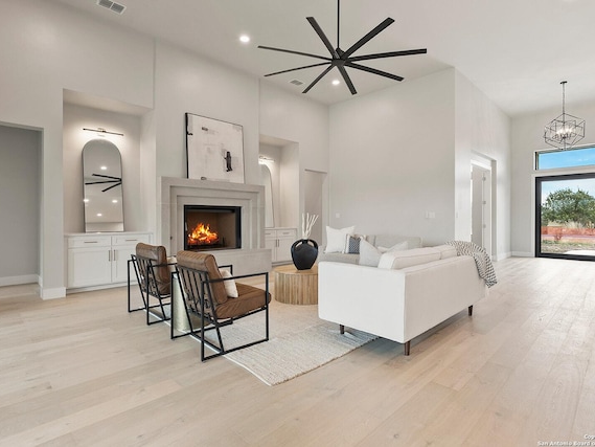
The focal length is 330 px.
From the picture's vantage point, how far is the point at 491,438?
66.0 inches

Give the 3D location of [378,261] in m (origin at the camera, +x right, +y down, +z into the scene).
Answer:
(0.71, 0.33, 2.94)

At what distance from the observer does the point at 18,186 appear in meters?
5.36

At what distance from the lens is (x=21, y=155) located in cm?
537

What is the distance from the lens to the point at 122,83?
5.07m

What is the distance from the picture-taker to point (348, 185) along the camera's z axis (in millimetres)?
8046

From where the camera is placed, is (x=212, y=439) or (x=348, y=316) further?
(x=348, y=316)

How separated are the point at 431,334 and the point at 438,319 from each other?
0.91ft

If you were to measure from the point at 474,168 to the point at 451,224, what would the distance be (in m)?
3.01

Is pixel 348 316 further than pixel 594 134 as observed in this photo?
No

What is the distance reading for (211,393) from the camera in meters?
2.09

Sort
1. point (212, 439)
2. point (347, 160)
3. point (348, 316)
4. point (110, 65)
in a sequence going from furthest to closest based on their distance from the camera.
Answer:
point (347, 160) → point (110, 65) → point (348, 316) → point (212, 439)

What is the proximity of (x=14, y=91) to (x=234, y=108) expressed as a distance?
3.35 metres

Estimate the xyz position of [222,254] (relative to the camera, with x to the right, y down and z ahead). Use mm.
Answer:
(-1370, 570, 5989)

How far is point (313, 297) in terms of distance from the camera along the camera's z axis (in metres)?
4.17

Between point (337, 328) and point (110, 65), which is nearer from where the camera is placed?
point (337, 328)

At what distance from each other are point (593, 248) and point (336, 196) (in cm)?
653

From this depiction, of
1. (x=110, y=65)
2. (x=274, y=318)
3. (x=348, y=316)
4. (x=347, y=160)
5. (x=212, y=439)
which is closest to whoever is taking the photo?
(x=212, y=439)

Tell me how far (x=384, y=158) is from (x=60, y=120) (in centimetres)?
591

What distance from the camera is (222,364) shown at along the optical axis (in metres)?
2.49

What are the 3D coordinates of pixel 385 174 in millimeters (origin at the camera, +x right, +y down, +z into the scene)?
(1935, -1084, 7320)

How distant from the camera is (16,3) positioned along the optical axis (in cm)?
417

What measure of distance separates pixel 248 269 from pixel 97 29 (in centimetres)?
449
